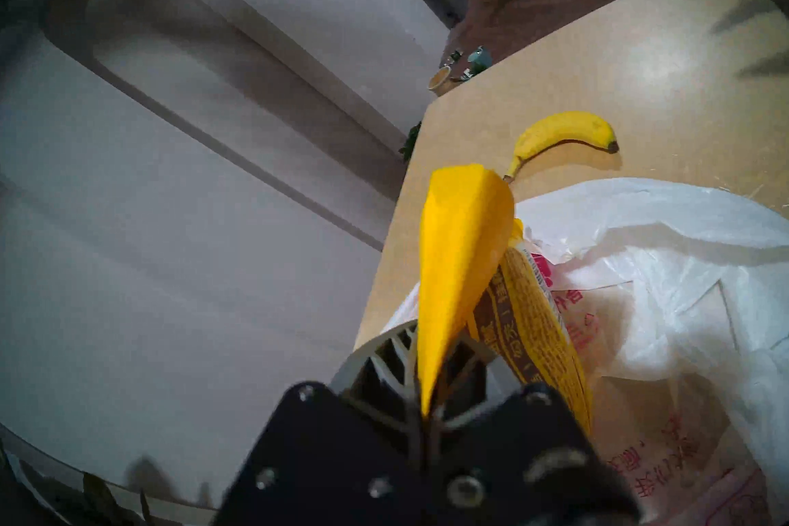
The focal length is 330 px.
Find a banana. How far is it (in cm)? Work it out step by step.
Position in the image: (572, 126)
Edges: (514, 152), (610, 126)
Apparent size = √((610 − 514)² + (152 − 126)²) = 99 px
True size ≈ 11.5 cm
Distance from the camera = focal length × true size / apparent size = 330 × 11.5 / 99 = 38.3 cm
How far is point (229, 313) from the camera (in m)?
1.292
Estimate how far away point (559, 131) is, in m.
0.372
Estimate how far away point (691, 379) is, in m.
0.192
